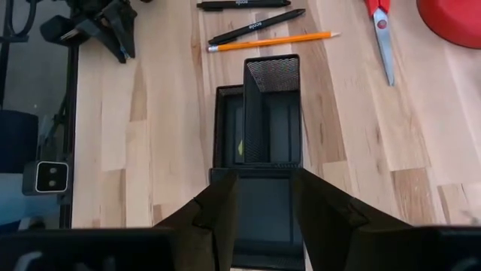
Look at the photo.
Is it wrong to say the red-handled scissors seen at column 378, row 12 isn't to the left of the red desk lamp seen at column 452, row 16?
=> Yes.
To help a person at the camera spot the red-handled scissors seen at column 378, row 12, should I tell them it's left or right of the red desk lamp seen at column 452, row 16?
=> Left.
